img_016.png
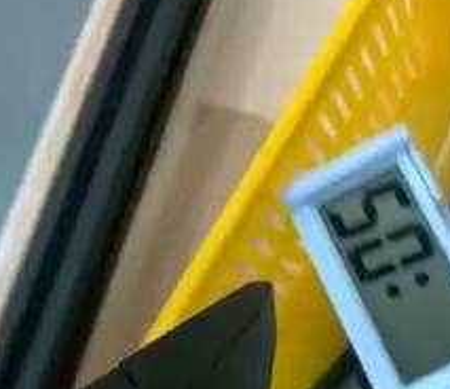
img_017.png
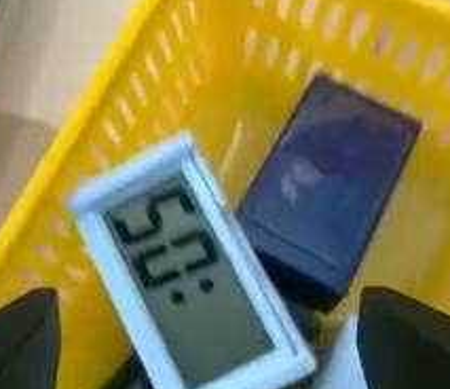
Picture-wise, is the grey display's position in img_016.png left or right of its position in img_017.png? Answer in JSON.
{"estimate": "right"}
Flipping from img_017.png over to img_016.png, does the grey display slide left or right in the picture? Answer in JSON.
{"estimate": "right"}
